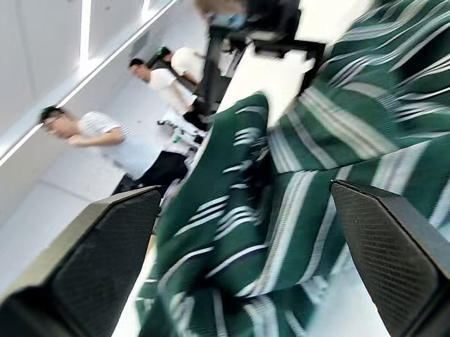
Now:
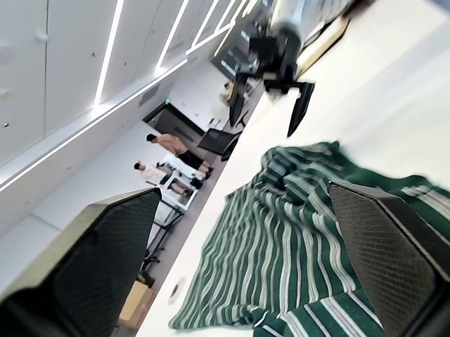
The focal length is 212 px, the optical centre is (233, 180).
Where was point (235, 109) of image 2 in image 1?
moved
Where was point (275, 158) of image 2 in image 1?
moved
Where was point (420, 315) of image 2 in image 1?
on the gripper
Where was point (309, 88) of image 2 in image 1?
moved
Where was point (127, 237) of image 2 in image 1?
on the gripper
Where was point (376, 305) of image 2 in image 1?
on the gripper
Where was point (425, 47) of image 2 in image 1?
out of view
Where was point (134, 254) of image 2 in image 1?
on the gripper
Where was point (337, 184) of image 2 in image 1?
on the gripper
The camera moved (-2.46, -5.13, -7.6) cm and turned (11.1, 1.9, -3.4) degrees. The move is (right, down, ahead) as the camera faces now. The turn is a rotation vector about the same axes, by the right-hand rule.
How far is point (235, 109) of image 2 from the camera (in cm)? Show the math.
In image 1: it moved, so can't triangulate
Depth by eye ~ 33.7 cm
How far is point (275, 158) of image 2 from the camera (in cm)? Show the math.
In image 1: it moved, so can't triangulate
Depth by eye ~ 41.7 cm
